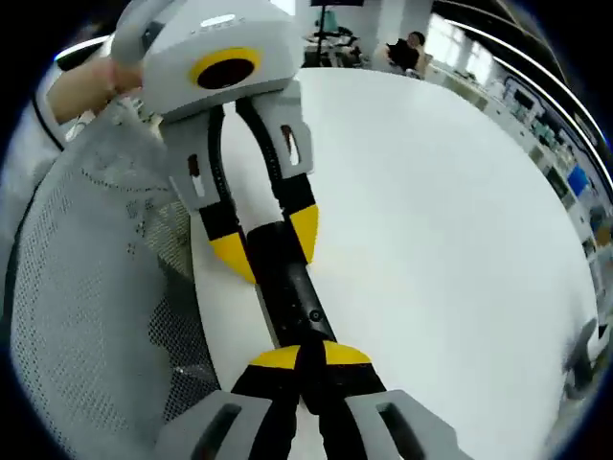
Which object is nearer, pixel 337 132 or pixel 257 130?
pixel 257 130

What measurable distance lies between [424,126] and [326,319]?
1.324 ft

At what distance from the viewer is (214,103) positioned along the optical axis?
8.4 centimetres

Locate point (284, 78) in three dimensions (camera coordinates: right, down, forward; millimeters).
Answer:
(-12, -86, 78)

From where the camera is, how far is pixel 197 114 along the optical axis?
90 millimetres

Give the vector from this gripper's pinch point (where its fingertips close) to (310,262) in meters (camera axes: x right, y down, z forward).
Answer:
(-0.009, -0.041, 0.042)

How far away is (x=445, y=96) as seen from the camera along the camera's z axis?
0.51 meters

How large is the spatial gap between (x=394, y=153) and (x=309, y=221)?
194 mm

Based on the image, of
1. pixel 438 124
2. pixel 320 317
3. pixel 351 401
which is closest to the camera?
pixel 351 401

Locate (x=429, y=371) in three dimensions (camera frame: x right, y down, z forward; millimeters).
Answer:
(103, 107, 123)

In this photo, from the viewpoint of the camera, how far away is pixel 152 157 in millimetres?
190

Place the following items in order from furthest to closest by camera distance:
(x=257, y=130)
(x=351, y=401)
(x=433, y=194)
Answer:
(x=433, y=194), (x=257, y=130), (x=351, y=401)

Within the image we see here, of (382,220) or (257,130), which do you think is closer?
(257,130)

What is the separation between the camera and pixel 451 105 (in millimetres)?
440

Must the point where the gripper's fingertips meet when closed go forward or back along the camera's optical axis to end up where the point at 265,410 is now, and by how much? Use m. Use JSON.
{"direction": "back", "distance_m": 0.080}

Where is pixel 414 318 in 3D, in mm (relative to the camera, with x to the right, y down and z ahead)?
(91, 63, 147)

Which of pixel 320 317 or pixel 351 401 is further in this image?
pixel 320 317

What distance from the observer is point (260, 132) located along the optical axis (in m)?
0.12

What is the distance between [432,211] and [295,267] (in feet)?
0.56

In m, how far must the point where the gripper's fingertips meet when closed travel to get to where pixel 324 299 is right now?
0.03

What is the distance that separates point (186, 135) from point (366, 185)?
7.33 inches

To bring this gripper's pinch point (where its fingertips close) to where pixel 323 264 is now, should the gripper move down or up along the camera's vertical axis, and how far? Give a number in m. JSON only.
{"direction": "up", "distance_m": 0.039}

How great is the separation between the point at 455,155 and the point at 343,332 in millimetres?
352

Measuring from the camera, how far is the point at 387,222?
0.19 m

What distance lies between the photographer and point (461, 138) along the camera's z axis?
30.9 cm

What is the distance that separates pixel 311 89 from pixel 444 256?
17.37 inches

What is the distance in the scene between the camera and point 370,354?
0.444 ft
